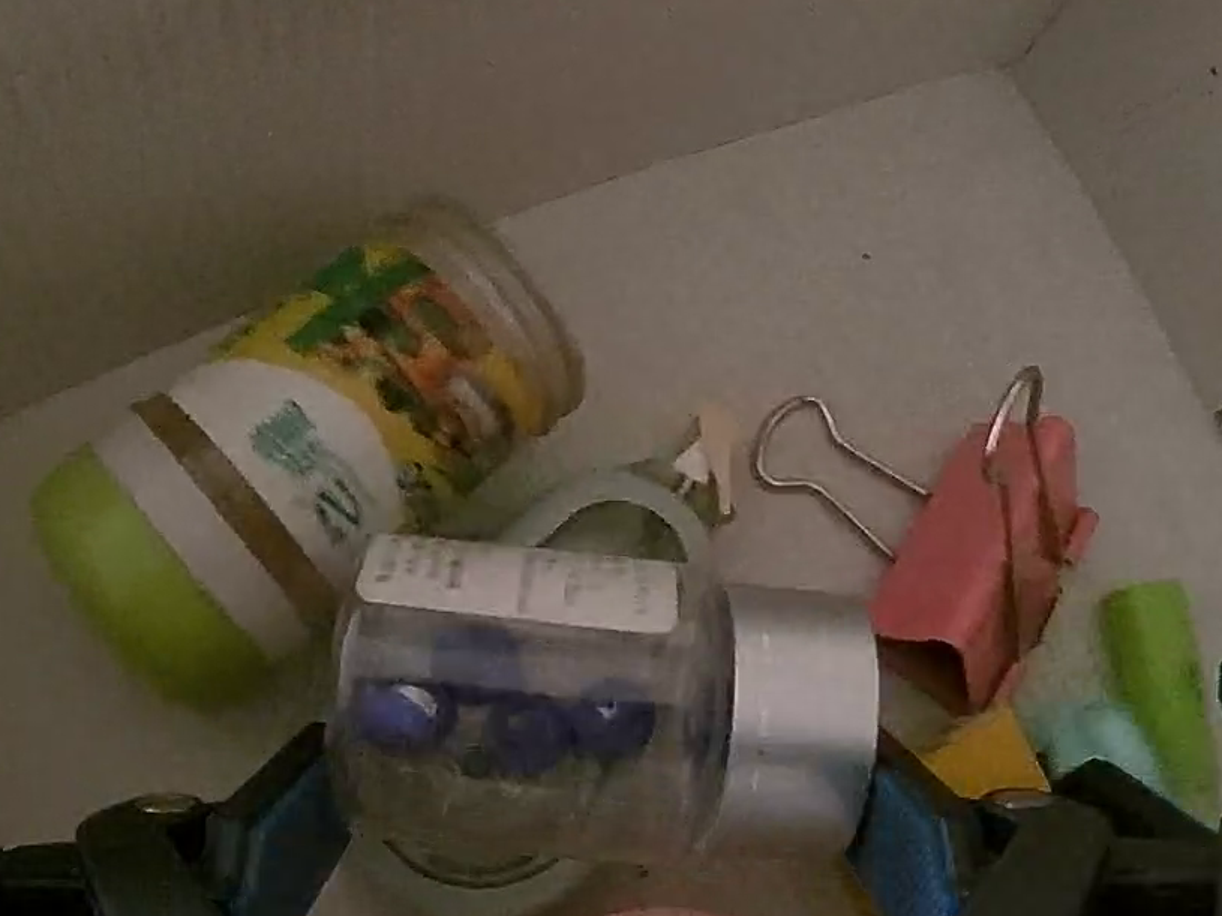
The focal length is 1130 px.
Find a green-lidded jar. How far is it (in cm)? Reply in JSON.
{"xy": [216, 523], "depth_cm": 13.9}
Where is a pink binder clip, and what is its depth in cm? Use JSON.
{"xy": [966, 598], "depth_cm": 17.7}
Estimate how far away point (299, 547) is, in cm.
14.3
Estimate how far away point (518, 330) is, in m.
0.16
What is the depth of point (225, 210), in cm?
16.0
